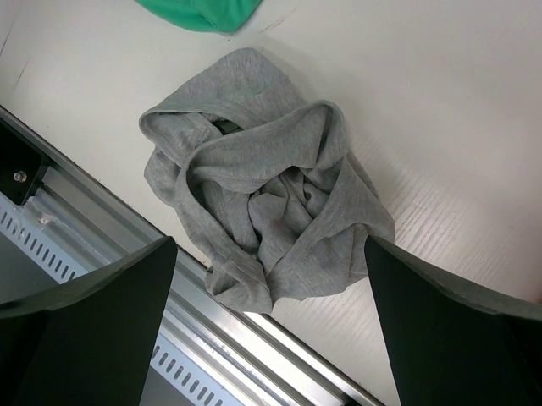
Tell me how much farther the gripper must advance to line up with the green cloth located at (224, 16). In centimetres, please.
approx. 24.5 centimetres
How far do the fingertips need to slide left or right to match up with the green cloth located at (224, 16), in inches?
1.7 inches to the left
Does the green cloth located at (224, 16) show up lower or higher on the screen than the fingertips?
higher
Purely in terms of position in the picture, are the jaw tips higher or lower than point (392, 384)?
higher
